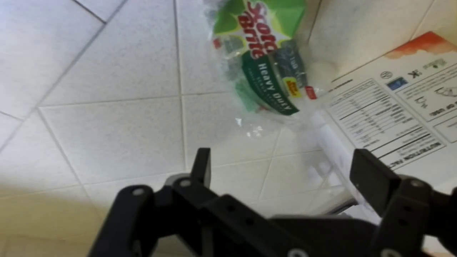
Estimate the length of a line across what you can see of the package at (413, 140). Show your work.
Real size ~ 12.1 cm
Opposite edges: (370, 62), (439, 187)
Apparent size = sqrt((439 - 370)**2 + (187 - 62)**2) = 143 px
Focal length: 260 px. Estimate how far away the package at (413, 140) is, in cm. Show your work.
Distance from the camera = focal length * real size / apparent size = 260 * 12.1 / 143 = 22.0 cm
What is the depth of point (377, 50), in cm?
23.9
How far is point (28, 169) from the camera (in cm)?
24.2
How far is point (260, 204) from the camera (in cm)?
42.0
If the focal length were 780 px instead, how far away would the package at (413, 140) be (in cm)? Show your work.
Distance from the camera = focal length * real size / apparent size = 780 * 12.1 / 143 = 66.0 cm
